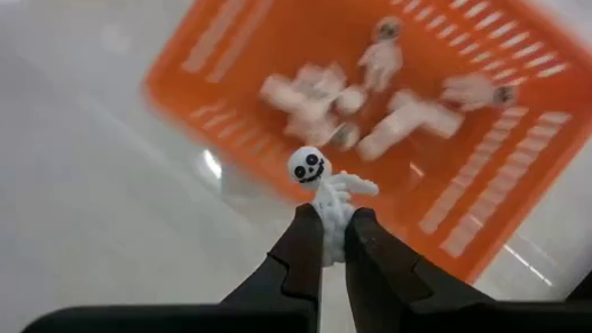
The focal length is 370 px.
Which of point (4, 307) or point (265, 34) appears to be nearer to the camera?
point (265, 34)

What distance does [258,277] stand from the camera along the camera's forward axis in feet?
0.220

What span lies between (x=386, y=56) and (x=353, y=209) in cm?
10.4

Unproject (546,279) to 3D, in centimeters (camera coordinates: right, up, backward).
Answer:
(14.4, -6.5, -20.6)

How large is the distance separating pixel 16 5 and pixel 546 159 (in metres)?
0.264

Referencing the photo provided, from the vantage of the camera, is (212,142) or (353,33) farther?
(353,33)

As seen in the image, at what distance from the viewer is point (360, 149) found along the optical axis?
0.191 m

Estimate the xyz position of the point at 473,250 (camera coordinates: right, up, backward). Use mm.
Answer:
(75, -35, -153)

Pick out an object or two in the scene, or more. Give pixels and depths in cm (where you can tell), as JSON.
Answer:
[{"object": "orange basket", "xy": [492, 211], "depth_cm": 15.6}, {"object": "tiny white skeleton trinket", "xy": [326, 183]}]

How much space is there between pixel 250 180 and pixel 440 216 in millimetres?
101

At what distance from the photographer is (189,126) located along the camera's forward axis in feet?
0.472

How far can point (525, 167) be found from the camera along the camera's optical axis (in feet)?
0.506

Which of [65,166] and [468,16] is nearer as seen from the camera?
[468,16]

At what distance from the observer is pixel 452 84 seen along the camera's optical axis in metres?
0.183

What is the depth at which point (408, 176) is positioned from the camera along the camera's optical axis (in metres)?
0.197

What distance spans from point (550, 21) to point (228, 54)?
0.437 feet

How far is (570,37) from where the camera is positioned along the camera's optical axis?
5.29 inches

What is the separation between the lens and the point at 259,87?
0.193 m
